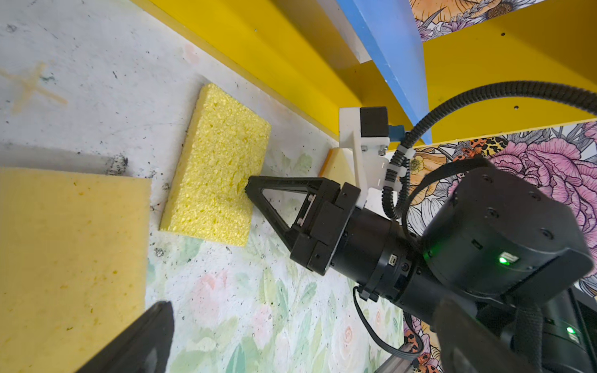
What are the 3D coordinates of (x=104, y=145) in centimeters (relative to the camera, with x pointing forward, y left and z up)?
(18.1, 12.8, 2.6)

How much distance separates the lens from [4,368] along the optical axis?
128mm

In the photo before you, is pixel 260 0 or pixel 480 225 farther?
pixel 260 0

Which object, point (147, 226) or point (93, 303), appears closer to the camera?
point (93, 303)

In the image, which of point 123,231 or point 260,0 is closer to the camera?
point 123,231

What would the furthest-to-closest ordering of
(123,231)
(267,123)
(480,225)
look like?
(267,123), (123,231), (480,225)

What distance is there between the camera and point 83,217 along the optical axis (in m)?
0.153

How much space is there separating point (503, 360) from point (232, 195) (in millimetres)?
213

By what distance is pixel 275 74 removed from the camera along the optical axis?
12.59 inches

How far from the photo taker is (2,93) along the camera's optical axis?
0.468ft

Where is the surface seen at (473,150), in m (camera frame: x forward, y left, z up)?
(0.781, -0.521, 0.103)

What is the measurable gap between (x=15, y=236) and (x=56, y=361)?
0.199 ft

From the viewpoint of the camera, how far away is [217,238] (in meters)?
0.232

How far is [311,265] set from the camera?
198mm

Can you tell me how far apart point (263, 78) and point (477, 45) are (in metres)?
0.408

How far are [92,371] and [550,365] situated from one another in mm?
237

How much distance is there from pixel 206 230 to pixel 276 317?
0.145m

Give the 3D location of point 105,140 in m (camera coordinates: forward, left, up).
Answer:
(0.181, 0.128, 0.029)

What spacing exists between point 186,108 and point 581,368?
0.325 m

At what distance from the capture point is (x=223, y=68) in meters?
0.269

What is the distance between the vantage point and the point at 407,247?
21.0 centimetres

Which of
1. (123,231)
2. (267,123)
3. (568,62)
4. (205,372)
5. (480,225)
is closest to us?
(480,225)

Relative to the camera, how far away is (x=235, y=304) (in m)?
0.266
